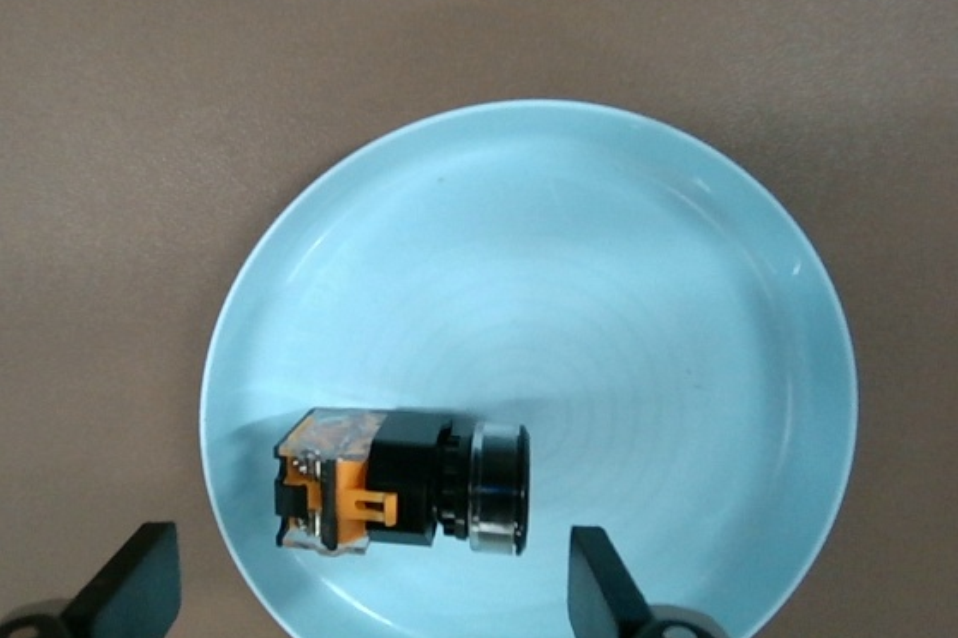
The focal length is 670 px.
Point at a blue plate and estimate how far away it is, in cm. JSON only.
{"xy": [633, 287], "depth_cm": 19.5}
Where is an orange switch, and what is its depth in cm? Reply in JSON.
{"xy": [376, 486], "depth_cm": 17.0}
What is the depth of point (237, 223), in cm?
19.7
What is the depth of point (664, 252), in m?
0.19
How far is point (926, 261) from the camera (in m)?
0.20
